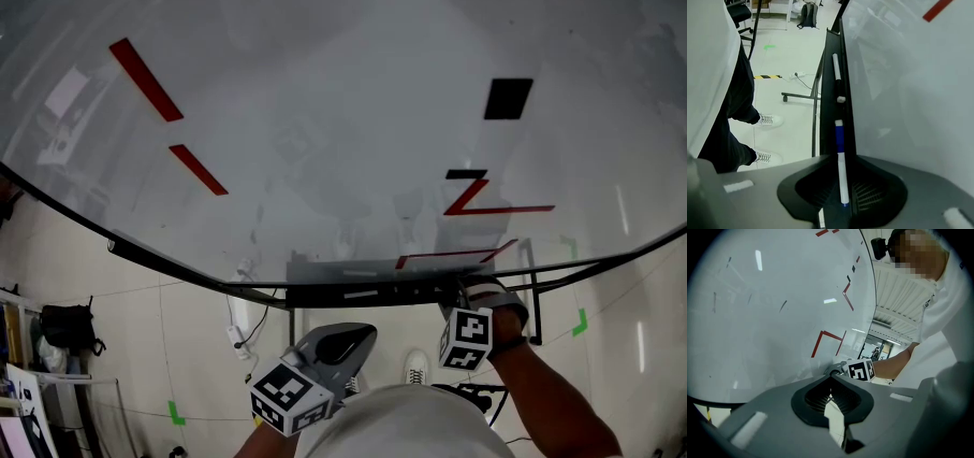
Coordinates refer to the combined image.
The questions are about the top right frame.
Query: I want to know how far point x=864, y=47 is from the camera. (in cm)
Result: 11.9 cm
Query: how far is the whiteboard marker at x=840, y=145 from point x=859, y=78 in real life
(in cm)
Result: 9.7 cm
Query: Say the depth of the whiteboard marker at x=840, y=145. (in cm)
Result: 11.8 cm
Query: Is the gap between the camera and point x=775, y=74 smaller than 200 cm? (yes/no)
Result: yes
